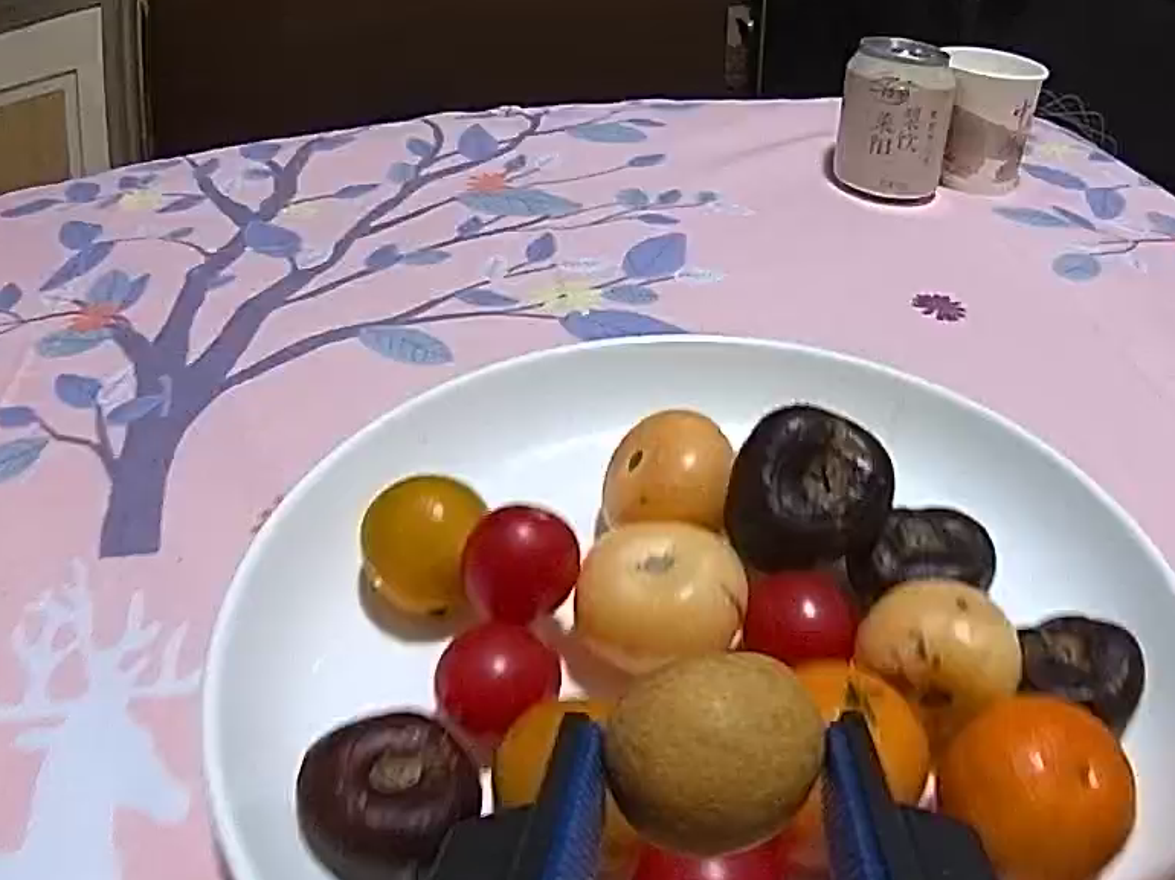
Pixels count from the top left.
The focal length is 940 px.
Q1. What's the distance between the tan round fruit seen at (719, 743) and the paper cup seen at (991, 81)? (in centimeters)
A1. approximately 51 centimeters

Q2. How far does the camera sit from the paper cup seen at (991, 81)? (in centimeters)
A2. approximately 50 centimeters

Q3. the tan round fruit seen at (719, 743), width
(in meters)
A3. approximately 0.03 meters

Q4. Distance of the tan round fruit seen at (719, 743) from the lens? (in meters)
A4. approximately 0.11 meters

